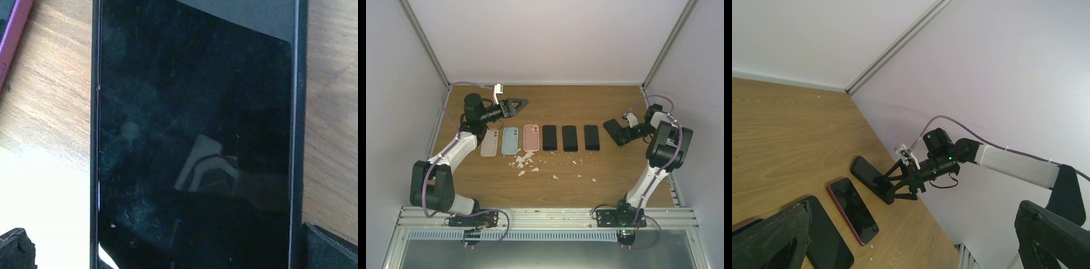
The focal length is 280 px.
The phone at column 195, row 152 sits 10.2 cm from the camera.
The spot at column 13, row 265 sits 7.8 cm from the camera.
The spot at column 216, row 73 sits 10.0 cm from the camera.
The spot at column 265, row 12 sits 9.6 cm from the camera.
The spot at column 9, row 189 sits 13.0 cm from the camera.
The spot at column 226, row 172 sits 9.9 cm from the camera.
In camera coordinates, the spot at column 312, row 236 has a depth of 8.6 cm.
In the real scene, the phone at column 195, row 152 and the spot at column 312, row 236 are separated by 4.6 cm, point to point.
